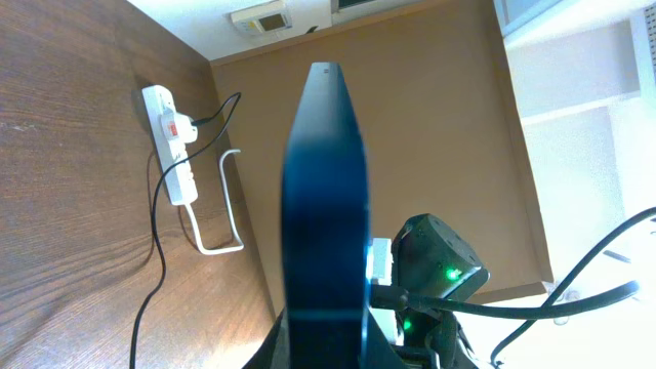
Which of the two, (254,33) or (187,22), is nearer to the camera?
(187,22)

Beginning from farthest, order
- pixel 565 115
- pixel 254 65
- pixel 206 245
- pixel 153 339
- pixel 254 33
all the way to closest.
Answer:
1. pixel 565 115
2. pixel 254 65
3. pixel 254 33
4. pixel 206 245
5. pixel 153 339

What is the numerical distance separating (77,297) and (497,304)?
96.6 cm

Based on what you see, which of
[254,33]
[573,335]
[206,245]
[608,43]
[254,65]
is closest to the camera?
[206,245]

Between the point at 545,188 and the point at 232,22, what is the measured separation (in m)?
2.309

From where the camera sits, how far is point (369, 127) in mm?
934

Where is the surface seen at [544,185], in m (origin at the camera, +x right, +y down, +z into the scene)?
(1.477, -0.002, 2.255)

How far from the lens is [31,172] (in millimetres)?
321

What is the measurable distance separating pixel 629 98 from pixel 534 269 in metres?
1.990

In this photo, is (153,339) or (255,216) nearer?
(153,339)

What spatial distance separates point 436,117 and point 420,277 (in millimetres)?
750

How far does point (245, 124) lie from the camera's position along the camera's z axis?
3.143 feet

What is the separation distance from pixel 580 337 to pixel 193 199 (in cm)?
303.5

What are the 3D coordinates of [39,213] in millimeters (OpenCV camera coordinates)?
(-281, 28, 320)

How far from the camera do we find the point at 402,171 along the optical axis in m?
0.935

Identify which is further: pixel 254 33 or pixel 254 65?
pixel 254 65

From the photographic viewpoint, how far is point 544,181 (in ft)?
7.390

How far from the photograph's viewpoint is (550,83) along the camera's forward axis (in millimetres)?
1992

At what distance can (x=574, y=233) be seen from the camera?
7.495 ft

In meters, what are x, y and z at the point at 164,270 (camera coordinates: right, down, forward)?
(-0.249, 0.129, 0.502)

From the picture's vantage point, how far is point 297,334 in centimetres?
6.0

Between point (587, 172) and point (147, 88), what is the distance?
265.0 cm

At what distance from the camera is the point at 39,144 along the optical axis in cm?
33.8
